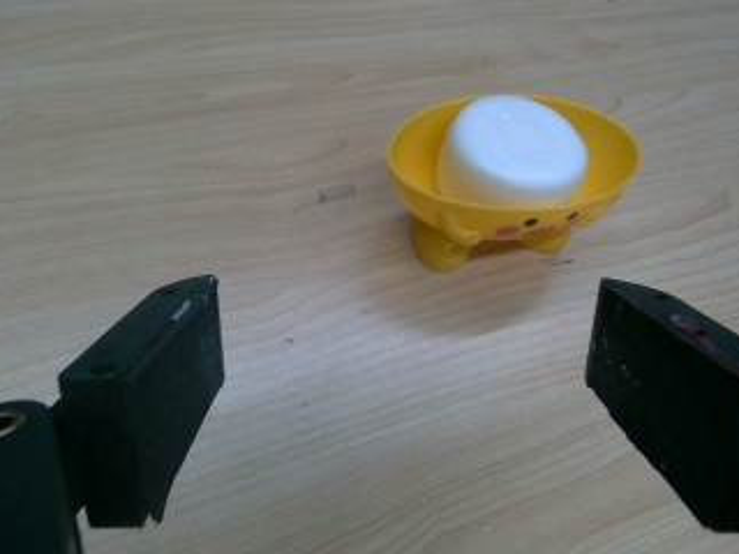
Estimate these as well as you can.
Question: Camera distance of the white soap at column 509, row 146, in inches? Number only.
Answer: 8.7

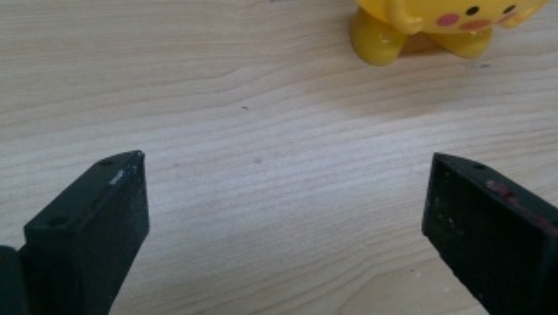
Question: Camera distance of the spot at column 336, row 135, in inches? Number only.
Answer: 7.7

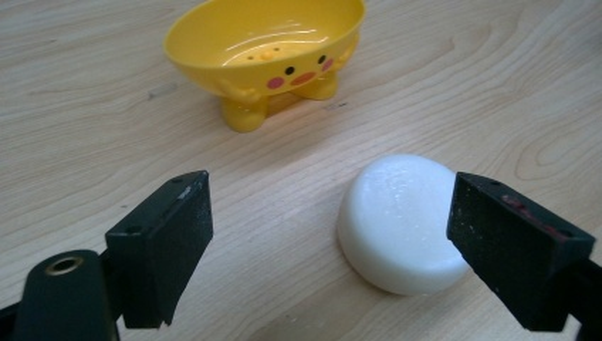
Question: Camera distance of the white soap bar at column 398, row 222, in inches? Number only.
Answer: 5.4

